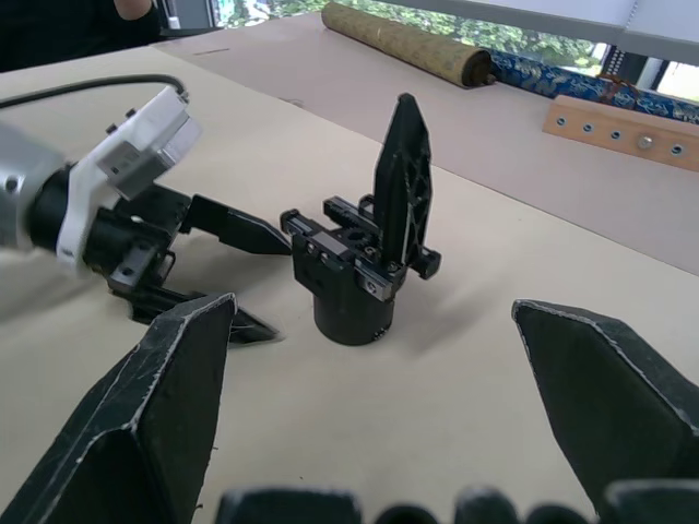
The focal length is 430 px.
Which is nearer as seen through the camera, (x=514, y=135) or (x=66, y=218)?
(x=66, y=218)

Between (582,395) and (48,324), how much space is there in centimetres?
27.3

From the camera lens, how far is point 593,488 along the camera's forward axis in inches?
3.01

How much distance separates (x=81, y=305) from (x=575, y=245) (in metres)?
0.33

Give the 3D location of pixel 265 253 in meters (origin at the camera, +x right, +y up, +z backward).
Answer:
(-0.060, 0.005, -0.287)

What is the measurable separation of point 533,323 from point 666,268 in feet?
0.85

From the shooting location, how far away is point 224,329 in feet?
0.30

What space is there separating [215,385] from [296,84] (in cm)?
51.4

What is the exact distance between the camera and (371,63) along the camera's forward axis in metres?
0.61

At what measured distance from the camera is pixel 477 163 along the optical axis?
0.39 meters

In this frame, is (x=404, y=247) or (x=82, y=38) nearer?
(x=404, y=247)

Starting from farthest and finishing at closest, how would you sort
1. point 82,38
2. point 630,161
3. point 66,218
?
point 82,38 > point 630,161 > point 66,218

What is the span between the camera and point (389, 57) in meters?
0.63

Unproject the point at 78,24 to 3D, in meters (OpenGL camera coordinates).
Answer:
(-0.571, 0.485, -0.859)

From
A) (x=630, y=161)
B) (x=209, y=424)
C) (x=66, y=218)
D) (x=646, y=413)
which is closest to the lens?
(x=646, y=413)

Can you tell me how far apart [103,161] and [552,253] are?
0.901 feet

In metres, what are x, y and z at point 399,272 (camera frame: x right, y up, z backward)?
(0.020, -0.005, -0.201)

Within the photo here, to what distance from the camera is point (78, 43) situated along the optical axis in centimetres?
87.4

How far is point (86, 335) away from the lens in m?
0.24

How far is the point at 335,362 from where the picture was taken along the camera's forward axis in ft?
0.75

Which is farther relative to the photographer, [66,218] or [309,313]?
[309,313]

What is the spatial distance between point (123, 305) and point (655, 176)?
17.40 inches

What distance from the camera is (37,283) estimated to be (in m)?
0.26
